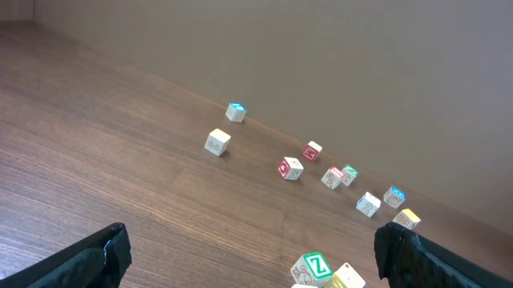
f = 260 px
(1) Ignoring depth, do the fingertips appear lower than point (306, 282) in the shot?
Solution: no
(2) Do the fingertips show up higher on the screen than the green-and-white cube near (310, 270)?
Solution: yes
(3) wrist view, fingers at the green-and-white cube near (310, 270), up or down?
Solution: down
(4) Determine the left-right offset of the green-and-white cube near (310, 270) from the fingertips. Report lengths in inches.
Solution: 2.3 inches to the right
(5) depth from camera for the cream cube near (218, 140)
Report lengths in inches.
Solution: around 16.9 inches
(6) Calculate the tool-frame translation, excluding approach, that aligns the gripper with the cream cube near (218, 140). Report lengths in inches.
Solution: 2.5 inches to the left; 4.4 inches down
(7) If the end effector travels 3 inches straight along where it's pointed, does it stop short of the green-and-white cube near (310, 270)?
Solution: yes
